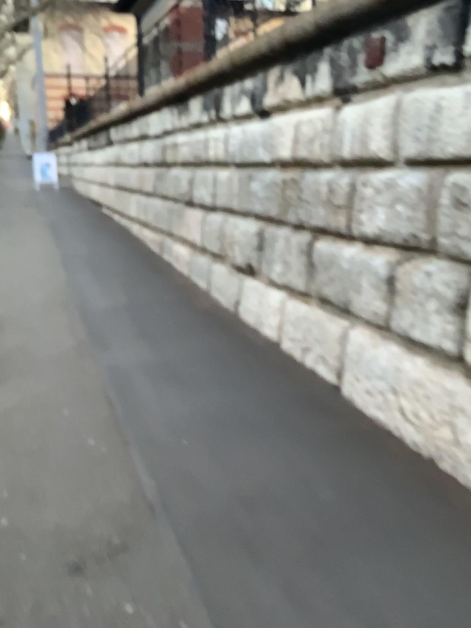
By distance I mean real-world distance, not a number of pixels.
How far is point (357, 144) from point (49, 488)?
2.68 meters

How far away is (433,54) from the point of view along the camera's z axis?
11.8 ft

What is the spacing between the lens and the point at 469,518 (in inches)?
116

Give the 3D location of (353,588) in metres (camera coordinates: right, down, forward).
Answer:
(0.40, 0.93, 2.47)

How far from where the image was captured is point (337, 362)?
4596 millimetres

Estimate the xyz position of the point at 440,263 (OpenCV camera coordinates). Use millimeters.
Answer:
(1006, -249, 3516)

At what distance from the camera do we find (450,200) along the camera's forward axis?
339 centimetres

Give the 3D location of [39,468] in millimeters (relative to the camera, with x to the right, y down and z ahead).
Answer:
(-936, 738, 3456)

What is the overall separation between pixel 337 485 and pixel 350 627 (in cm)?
98

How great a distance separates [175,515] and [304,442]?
0.97 m

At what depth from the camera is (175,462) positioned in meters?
3.47

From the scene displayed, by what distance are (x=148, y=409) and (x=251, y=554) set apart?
1.66 meters

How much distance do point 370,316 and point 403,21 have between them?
165 cm

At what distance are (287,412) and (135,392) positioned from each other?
3.22 ft

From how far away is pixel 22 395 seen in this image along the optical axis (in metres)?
4.49

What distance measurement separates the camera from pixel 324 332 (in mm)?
4859

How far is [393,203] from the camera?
12.9ft

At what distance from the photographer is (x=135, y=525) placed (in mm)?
2884
